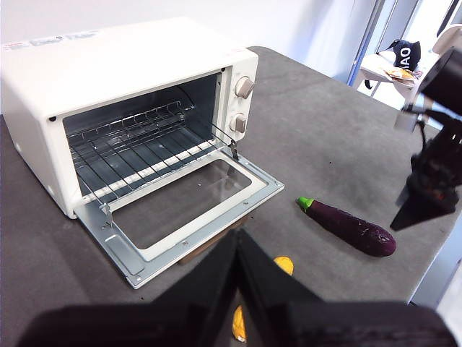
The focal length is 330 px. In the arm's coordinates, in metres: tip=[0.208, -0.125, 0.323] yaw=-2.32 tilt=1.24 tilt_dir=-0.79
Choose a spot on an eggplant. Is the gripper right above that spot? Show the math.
Eggplant: at (350, 226)
Going straight down, the gripper lands: below the picture
Error right in the picture ≈ 0.213 m
Error up in the picture ≈ 0.277 m
Picture right, in the arm's axes = (cos(yaw), sin(yaw)) = (cos(-2.32), sin(-2.32)) = (-0.681, -0.732)
Picture up, in the arm's axes = (-sin(yaw), cos(yaw)) = (0.732, -0.681)
Move = error right · picture right + error up · picture up = 0.213 · (-0.681, -0.732) + 0.277 · (0.732, -0.681) = (0.058, -0.345) m
Target = tip + move = (0.208, -0.125) + (0.058, -0.345) = (0.266, -0.470) m
Length of the move = √(0.058² + (-0.345)²) = 0.350 m
Lined up (within 0.02 m)? 0.350 ≥ 0.02, so no
